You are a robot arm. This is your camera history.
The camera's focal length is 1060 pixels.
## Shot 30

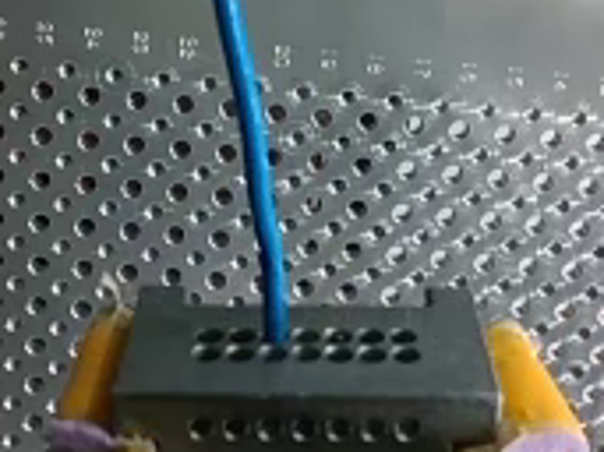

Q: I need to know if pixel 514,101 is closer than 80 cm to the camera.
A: Yes.
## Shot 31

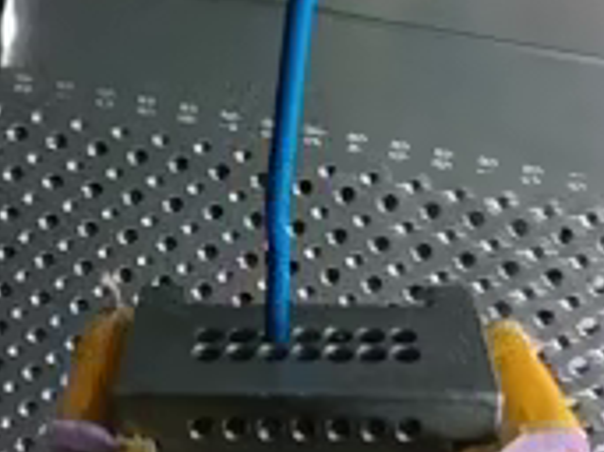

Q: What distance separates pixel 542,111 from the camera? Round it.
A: Roughly 47 cm.
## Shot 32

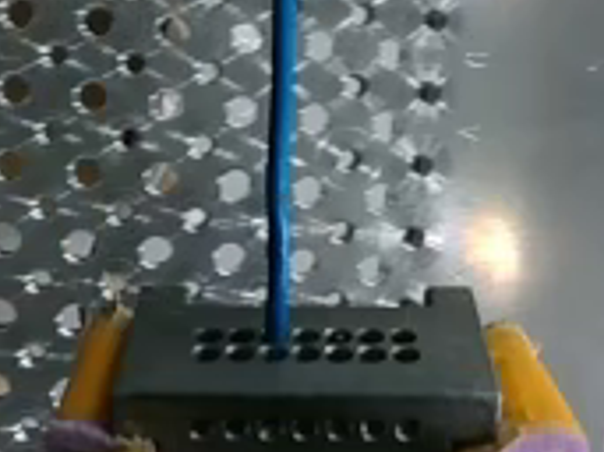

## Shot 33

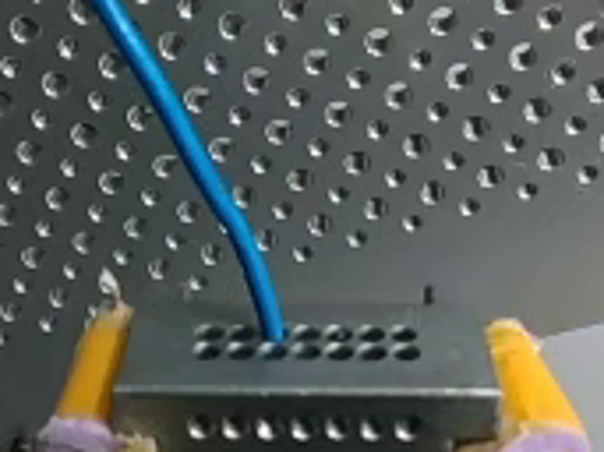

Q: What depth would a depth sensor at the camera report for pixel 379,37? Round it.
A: It's roughly 32 cm from the lens.
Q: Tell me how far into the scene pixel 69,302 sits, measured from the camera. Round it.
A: Pixel 69,302 sits about 38 cm away.
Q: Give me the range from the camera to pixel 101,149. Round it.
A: Around 34 cm.
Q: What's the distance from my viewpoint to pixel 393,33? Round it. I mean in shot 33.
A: 31 cm, roughly.
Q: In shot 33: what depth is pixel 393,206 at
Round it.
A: Around 35 cm.
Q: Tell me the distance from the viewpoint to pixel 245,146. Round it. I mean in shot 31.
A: Its depth is about 49 cm.
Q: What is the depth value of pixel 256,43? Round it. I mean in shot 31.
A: Looks like 48 cm.
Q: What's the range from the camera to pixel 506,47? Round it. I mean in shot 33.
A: 32 cm, roughly.
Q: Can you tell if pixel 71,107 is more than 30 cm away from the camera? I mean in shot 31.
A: Yes.
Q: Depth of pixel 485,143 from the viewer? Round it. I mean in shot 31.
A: I'd estimate 48 cm.
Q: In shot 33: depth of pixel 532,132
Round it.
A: Depth: 34 cm.
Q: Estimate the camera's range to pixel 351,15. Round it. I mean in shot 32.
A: I'd say 29 cm.
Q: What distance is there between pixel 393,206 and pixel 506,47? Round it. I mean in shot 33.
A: That's roughly 7 cm.
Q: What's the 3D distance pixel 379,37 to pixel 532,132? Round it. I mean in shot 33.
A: About 6 cm apart.
